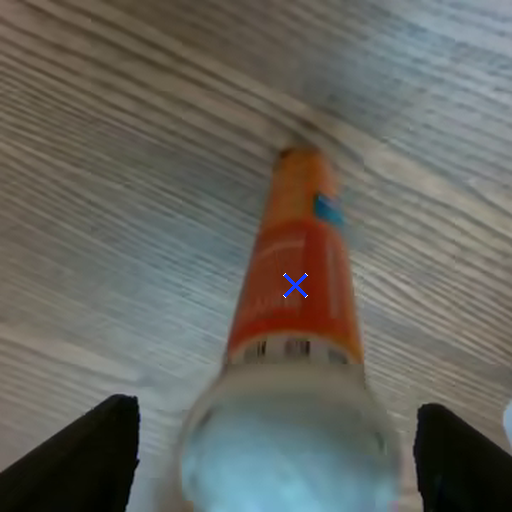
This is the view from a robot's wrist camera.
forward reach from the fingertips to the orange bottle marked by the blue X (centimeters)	1.1
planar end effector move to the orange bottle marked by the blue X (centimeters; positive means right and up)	0.5, 2.6
